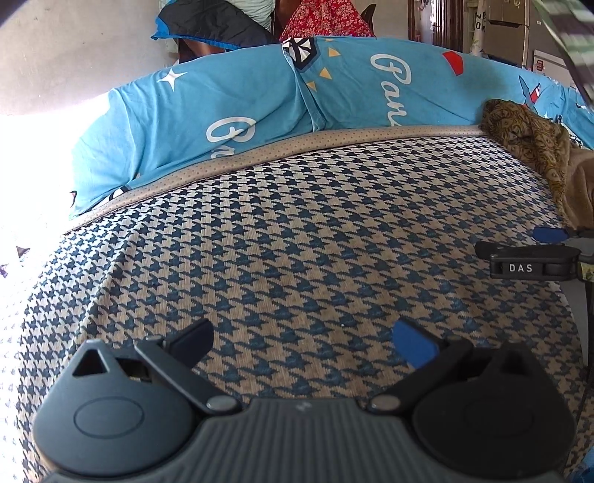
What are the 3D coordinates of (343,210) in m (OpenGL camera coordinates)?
(0.050, 0.057, -0.342)

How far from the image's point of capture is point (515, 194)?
364mm

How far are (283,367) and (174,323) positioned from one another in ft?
0.384

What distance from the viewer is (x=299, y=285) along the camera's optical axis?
27.0 cm

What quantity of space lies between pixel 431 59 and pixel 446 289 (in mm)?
536

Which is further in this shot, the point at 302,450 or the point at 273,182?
the point at 273,182

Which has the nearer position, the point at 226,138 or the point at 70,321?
the point at 70,321

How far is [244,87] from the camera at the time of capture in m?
0.384

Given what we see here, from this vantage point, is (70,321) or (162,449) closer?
(162,449)

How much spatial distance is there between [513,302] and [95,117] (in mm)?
674

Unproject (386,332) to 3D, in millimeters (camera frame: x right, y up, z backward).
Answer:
(73, -67, -229)

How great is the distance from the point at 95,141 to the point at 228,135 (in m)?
0.252

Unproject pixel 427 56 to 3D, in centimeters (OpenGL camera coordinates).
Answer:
(27.8, 44.5, -45.1)

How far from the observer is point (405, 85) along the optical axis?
454 millimetres

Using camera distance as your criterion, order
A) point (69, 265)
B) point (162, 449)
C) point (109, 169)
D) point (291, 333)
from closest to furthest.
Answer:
1. point (162, 449)
2. point (291, 333)
3. point (69, 265)
4. point (109, 169)

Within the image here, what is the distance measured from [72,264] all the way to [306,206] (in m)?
0.362

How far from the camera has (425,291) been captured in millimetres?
256

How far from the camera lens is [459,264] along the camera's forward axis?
0.276 m

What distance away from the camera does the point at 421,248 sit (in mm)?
295

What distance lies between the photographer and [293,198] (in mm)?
361

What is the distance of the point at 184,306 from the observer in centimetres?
25.9

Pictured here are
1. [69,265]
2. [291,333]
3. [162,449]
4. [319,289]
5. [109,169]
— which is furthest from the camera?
[109,169]

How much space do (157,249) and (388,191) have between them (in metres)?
0.321
